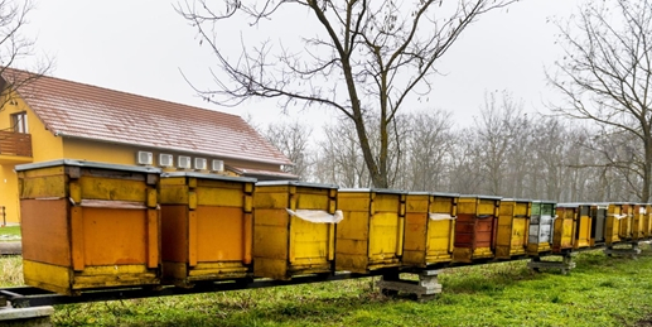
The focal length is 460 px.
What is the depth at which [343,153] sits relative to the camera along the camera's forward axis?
49972 mm

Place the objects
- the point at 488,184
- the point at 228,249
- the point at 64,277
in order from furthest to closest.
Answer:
the point at 488,184 → the point at 228,249 → the point at 64,277

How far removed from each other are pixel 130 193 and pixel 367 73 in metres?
7.70

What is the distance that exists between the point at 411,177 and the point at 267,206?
146 feet

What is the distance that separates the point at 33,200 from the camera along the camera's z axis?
4.16 metres

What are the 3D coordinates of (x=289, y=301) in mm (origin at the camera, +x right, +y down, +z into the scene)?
(-564, 2121, 7018)

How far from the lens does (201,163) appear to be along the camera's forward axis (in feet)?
80.4

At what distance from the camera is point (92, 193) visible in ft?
12.7

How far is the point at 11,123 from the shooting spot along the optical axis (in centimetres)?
2245

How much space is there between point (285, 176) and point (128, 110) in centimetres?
938

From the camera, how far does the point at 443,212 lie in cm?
758

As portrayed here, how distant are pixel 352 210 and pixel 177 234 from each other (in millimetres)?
2582

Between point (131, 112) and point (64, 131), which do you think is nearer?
point (64, 131)

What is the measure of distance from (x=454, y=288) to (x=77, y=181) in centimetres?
696

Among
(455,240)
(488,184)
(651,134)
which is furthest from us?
(488,184)

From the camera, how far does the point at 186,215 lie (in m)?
4.49

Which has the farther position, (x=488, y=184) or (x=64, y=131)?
(x=488, y=184)

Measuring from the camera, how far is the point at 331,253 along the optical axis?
6.00 meters

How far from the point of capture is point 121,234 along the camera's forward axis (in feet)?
13.3

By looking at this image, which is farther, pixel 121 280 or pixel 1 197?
pixel 1 197

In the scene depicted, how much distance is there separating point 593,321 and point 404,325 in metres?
2.76

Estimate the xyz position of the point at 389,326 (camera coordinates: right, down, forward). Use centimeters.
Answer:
(79, 204, 572)

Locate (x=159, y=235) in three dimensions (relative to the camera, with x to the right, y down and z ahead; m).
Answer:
(-1.58, 0.68, 4.31)
